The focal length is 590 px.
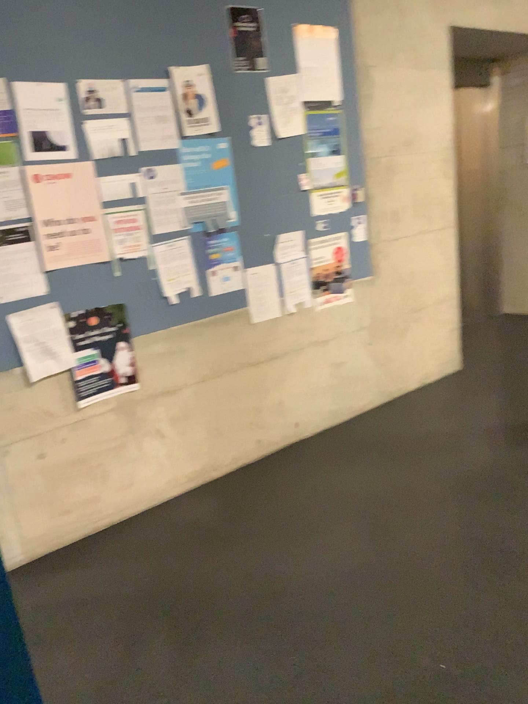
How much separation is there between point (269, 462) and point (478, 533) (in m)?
1.19

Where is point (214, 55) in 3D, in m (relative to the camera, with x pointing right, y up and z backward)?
(-0.23, 1.36, -2.75)

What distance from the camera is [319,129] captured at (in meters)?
3.17

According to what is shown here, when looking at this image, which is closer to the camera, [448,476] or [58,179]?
[58,179]

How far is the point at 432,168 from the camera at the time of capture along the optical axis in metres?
3.74

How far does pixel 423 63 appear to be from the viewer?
3.56m

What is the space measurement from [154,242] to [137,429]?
2.90 feet

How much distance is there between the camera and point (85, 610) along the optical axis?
218 centimetres

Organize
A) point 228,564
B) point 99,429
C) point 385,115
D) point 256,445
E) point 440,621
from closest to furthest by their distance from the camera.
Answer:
point 440,621
point 228,564
point 99,429
point 256,445
point 385,115

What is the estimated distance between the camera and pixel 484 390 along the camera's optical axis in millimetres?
3830

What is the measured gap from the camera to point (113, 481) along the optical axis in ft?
9.01

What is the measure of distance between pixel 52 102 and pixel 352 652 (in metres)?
2.30

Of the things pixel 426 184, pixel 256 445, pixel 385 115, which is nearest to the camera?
pixel 256 445

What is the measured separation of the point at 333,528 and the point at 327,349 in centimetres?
119

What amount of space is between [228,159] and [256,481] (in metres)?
1.62

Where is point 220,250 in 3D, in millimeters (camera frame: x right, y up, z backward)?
(-213, 469, -2920)

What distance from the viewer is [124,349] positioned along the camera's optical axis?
2.69m

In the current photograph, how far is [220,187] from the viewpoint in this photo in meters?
2.86

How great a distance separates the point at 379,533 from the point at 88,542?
4.25ft

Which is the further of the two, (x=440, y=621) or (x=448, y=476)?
(x=448, y=476)

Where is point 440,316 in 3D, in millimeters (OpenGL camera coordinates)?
(1217, 192, -4020)

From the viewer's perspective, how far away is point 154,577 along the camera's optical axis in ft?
7.64

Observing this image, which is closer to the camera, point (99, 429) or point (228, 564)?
point (228, 564)
